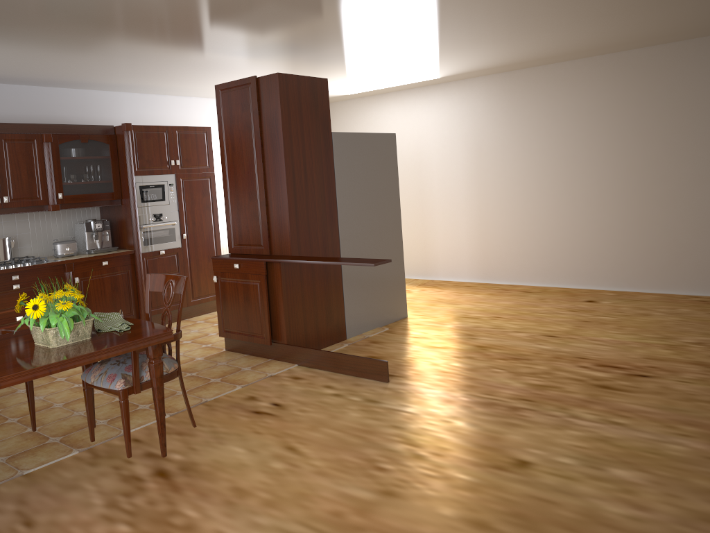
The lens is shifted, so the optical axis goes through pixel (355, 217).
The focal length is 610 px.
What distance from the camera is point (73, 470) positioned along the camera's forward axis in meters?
3.08

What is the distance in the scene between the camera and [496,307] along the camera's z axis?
6054mm

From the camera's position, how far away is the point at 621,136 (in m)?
6.28

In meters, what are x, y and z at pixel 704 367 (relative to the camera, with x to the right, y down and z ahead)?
(2.24, 0.96, 3.93)

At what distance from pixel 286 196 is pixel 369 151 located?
3.66ft

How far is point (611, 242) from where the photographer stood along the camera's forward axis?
6.45m

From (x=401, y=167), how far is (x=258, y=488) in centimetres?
570

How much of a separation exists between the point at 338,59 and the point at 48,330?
3.74 m

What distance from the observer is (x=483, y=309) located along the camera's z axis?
19.6ft

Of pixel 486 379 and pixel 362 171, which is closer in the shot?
pixel 486 379

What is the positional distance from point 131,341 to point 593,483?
2032mm

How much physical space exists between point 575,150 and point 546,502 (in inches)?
188

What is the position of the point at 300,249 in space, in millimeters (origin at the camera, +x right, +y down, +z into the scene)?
(-424, 250, 4776)

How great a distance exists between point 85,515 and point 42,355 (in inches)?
31.2

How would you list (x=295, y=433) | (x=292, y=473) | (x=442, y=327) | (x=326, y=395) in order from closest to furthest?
1. (x=292, y=473)
2. (x=295, y=433)
3. (x=326, y=395)
4. (x=442, y=327)

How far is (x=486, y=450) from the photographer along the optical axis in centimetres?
298

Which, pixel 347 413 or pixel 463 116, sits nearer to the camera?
pixel 347 413

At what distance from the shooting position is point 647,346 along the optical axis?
4446 millimetres

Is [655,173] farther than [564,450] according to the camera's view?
Yes

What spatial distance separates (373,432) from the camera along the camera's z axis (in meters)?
3.29

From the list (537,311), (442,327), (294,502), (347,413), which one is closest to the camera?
(294,502)

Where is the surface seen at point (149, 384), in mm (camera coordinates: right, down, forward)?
(-934, 760, 2786)

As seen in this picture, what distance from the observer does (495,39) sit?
17.1 feet
